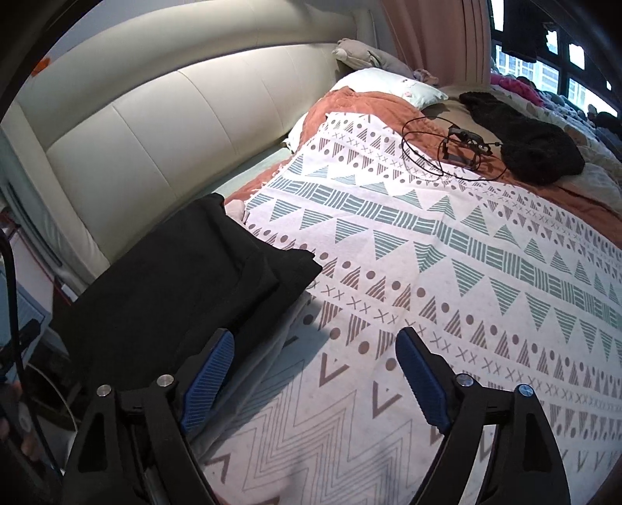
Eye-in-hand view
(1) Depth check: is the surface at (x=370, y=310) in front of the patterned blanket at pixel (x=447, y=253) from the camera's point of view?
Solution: Yep.
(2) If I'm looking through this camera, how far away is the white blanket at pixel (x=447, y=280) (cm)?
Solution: 35.0cm.
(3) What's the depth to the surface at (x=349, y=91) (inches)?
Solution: 26.8in.
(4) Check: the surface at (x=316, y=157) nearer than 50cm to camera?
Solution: Nope.
